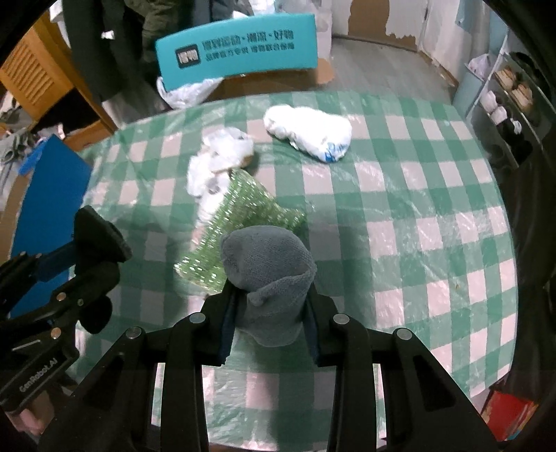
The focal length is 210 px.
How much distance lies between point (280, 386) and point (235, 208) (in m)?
0.160

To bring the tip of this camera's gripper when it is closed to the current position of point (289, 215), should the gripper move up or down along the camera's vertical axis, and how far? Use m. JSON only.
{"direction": "up", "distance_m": 0.045}

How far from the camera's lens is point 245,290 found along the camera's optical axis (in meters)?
0.091

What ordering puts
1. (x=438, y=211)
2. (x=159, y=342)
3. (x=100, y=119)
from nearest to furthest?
(x=159, y=342) < (x=438, y=211) < (x=100, y=119)

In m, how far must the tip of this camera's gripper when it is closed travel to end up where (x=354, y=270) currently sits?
0.096

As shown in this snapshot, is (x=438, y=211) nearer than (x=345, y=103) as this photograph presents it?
Yes

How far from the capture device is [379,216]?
198 millimetres

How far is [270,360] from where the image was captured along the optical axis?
0.159 metres

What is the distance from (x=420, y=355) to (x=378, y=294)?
5.24 inches

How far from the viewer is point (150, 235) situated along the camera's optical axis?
216mm

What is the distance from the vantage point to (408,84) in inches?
30.30

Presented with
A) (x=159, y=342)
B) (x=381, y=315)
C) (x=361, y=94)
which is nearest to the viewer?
(x=159, y=342)

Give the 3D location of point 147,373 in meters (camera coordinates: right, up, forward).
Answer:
(-0.040, -0.050, 0.050)

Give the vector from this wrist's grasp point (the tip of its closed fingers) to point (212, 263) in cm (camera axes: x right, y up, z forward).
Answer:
(-4.6, 0.6, 3.6)

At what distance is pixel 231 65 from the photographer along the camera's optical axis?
35.5cm

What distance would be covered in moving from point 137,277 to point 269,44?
0.465 meters

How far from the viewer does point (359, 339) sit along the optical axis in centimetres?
6.3

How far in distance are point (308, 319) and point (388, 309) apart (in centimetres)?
12.9

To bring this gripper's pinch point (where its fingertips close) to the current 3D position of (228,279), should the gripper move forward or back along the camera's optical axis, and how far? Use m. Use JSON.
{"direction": "back", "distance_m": 0.032}

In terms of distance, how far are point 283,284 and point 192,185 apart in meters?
0.167

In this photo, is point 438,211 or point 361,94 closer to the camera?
point 438,211

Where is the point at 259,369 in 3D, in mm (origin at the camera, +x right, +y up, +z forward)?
(-8, -126, 156)

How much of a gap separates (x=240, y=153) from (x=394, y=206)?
0.541 ft

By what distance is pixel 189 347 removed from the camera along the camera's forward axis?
0.060 m

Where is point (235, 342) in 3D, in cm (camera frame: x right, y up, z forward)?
(-3.0, -10.4, 16.8)

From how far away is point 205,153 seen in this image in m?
0.211
